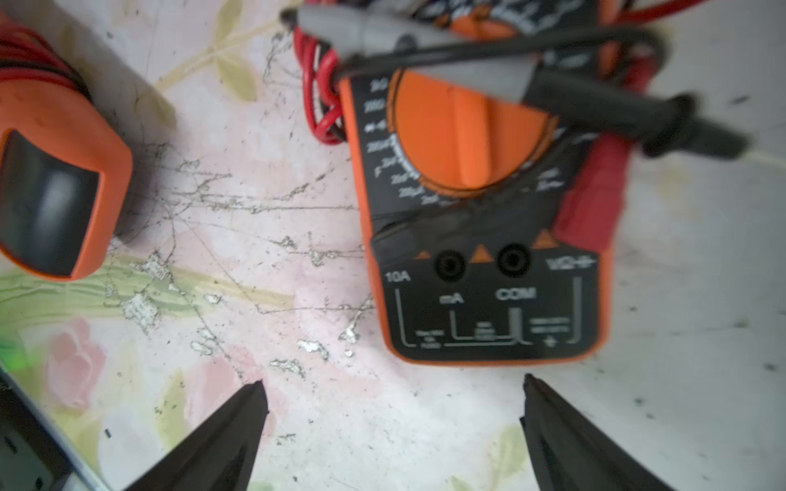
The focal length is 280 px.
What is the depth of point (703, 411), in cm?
10.2
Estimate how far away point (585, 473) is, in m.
0.06
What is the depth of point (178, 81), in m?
0.14
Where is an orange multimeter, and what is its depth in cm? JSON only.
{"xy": [64, 156], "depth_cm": 11.1}
